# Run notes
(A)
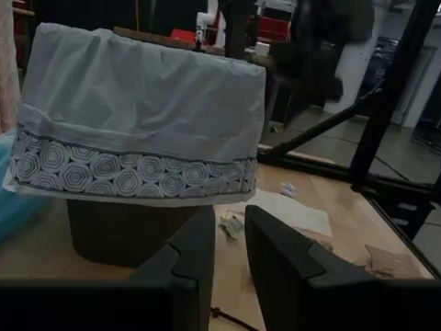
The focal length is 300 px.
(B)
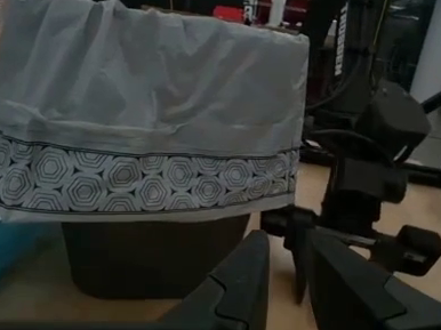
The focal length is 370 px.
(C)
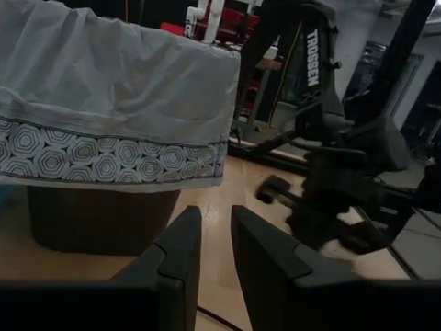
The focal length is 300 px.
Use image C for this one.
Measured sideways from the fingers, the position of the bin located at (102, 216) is 10.2 centimeters to the left.
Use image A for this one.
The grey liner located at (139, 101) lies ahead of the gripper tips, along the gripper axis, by 13.9 centimeters.
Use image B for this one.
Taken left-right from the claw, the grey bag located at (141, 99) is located 8.1 centimeters to the left.
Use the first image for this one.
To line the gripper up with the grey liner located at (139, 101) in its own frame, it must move 2.5 centimeters up.
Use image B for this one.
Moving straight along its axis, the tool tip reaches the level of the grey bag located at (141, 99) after 12.9 centimeters.
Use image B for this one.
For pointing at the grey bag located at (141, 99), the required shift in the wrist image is up.
